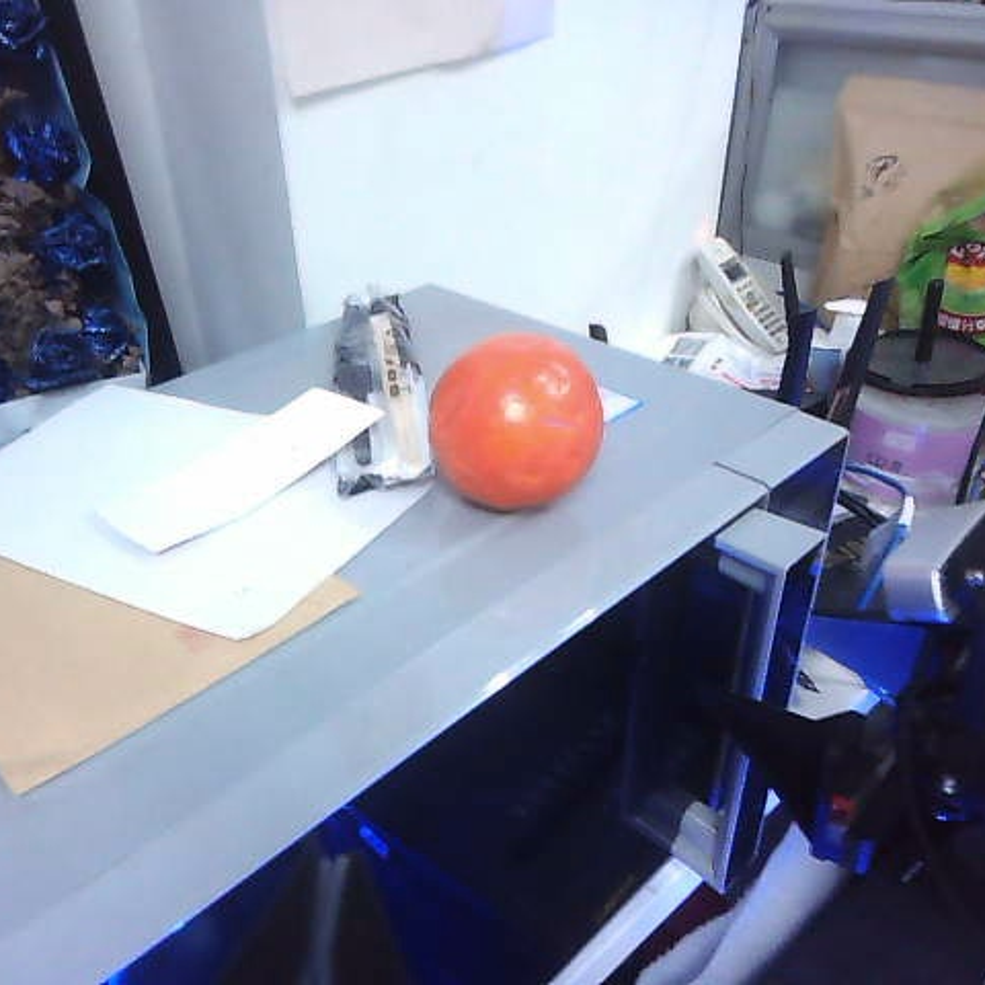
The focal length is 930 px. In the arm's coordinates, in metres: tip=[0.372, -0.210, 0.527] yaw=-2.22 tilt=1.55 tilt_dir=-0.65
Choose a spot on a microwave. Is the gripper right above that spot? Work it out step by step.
Microwave: at (366, 678)
Spot straight below the gripper: below the picture
Gap right in the picture ≈ -0.027 m
Gap up in the picture ≈ 0.198 m
Picture right, in the arm's axes = (cos(yaw), sin(yaw)) = (cos(-2.22), sin(-2.22)) = (-0.605, -0.797)
Picture up, in the arm's axes = (-sin(yaw), cos(yaw)) = (0.797, -0.605)
Move = gap right × picture right + gap up × picture up = -0.027 × (-0.605, -0.797) + 0.198 × (0.797, -0.605) = (0.174, -0.098) m
New position = tip + move = (0.372, -0.210) + (0.174, -0.098) = (0.546, -0.308) m
Distance to move = √(0.174² + (-0.098)²) = 0.200 m
Lined up (within 0.02 m)? 0.200 ≥ 0.02, so no
